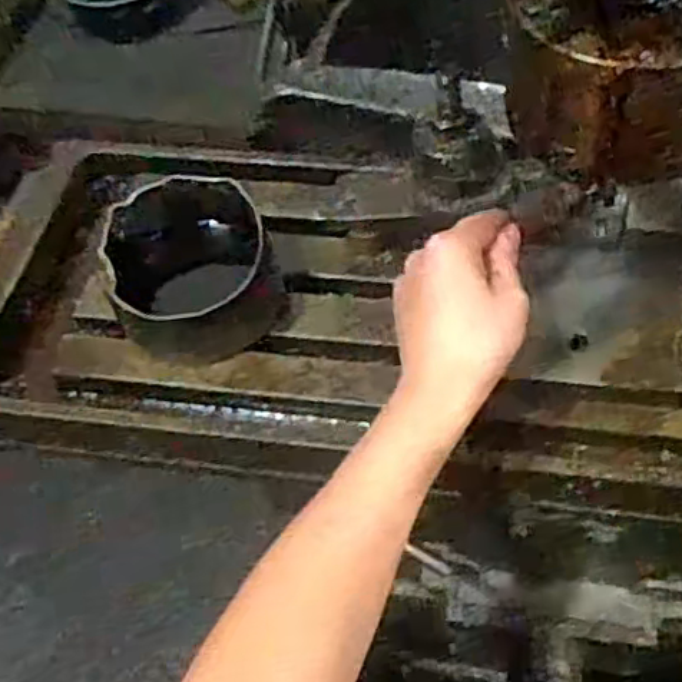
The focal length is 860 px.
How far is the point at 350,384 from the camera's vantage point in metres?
0.53

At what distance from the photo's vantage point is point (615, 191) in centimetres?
51.5

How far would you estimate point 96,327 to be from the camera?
1.936 feet

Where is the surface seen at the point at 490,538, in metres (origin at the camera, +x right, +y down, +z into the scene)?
(0.110, 0.143, 0.603)

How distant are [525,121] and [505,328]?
15.9 centimetres

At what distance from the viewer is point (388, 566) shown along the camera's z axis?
370mm

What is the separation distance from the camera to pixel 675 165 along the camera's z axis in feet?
1.68

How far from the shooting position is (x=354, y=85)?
2.151 ft

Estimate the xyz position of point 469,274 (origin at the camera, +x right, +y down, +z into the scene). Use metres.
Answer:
(0.066, -0.032, 0.421)

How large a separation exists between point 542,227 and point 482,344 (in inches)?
5.68

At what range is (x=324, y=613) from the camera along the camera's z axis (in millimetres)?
342

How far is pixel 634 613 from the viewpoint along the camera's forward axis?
0.58m

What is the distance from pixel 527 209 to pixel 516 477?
6.62 inches

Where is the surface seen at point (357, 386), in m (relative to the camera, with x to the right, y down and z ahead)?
(0.013, 0.029, 0.528)

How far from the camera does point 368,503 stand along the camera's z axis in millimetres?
371
